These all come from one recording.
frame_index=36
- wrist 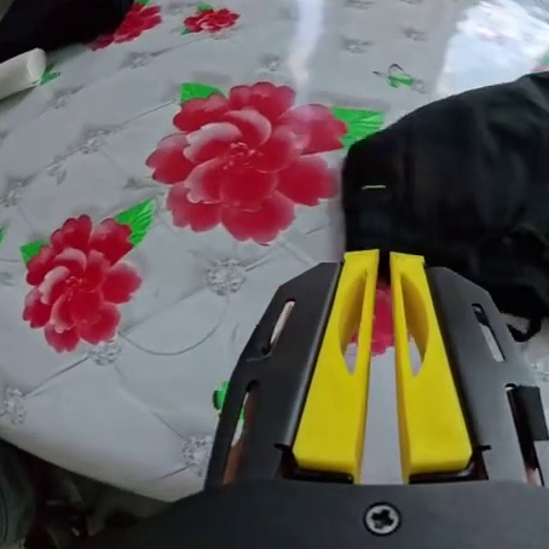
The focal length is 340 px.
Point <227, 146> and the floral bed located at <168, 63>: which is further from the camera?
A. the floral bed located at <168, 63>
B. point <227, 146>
A.

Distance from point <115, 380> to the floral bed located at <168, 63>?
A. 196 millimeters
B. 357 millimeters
B.

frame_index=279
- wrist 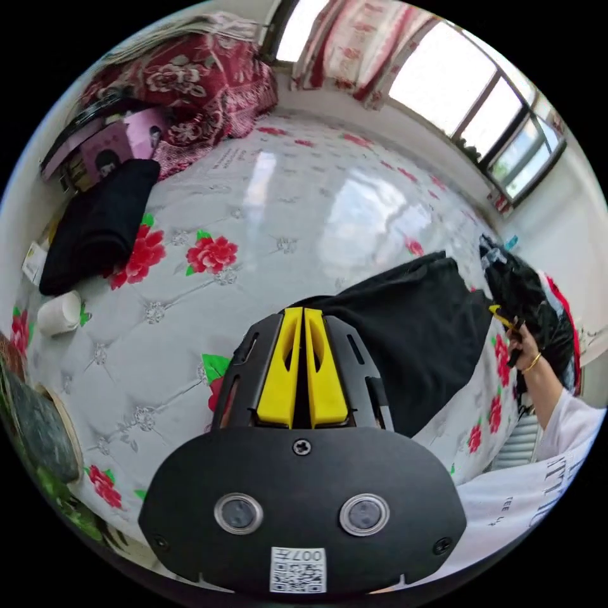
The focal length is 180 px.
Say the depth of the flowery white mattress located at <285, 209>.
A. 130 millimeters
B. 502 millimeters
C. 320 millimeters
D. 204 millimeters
C.

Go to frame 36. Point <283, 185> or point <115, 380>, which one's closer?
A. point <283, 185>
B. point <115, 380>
B.

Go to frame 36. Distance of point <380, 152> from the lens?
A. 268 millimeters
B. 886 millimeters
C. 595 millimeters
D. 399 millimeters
A.

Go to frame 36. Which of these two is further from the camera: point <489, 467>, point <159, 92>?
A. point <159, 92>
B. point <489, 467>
A.

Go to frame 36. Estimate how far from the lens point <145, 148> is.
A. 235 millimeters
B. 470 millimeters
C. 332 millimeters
C.

